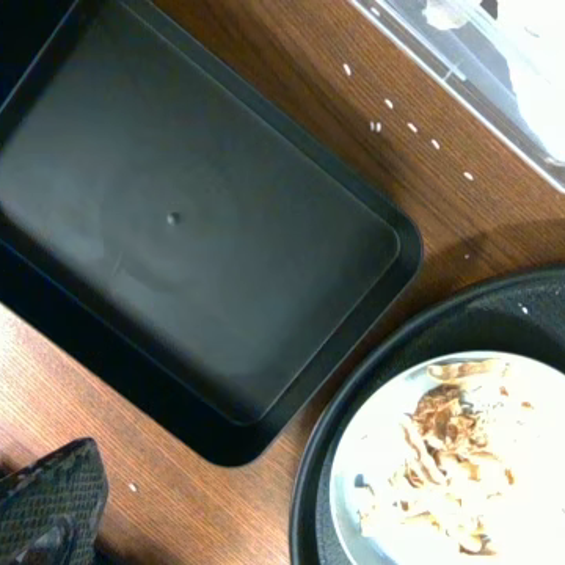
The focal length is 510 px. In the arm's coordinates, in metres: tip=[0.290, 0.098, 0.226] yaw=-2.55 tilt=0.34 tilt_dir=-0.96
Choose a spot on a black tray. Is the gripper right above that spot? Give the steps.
Black tray: at (101, 174)
Going straight down, the gripper lands at: (356, 294)
Offset right in the picture ≈ -0.163 m
Offset up in the picture ≈ 0.075 m
Picture right, in the arm's axes = (cos(yaw), sin(yaw)) = (cos(-2.55), sin(-2.55)) = (-0.830, -0.558)
Picture up, in the arm's axes = (-sin(yaw), cos(yaw)) = (0.558, -0.830)
Move = offset right × picture right + offset up × picture up = -0.163 × (-0.830, -0.558) + 0.075 × (0.558, -0.830) = (0.177, 0.029) m
Target = tip + move = (0.290, 0.098) + (0.177, 0.029) = (0.467, 0.127) m
Length of the move = √(0.177² + 0.029²) = 0.179 m
Lined up (within 0.02 m)? 0.179 ≥ 0.02, so no
